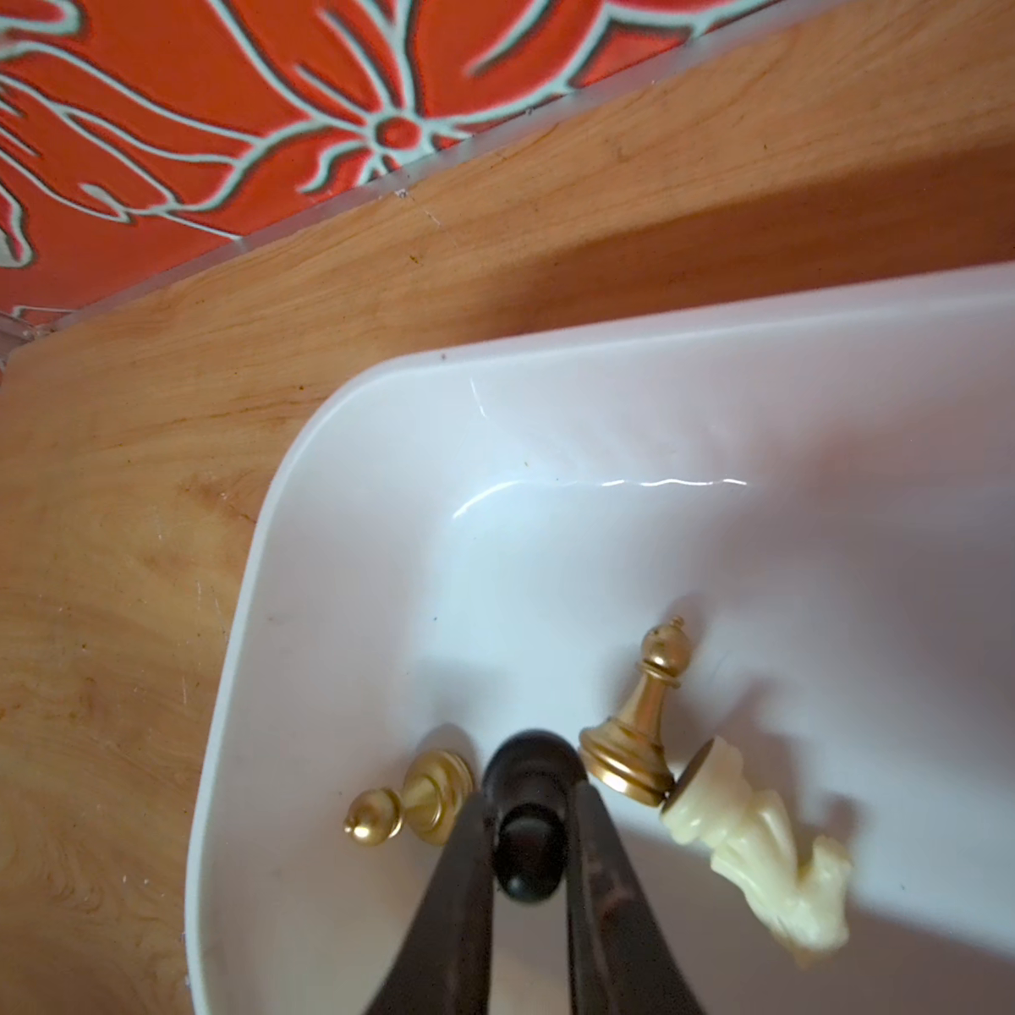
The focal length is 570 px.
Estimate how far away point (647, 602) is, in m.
0.163
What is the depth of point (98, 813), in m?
0.293
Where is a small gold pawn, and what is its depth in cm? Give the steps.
Pixel: (441, 784)
Edges: (363, 844), (471, 772)
Span in pixels = √((471 - 363)² + (844 - 772)²) = 130 px
True span ≈ 3.7 cm
Distance = focal length × true span / span in pixels = 570 × 3.7 / 130 = 16.2 cm
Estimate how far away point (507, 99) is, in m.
0.262
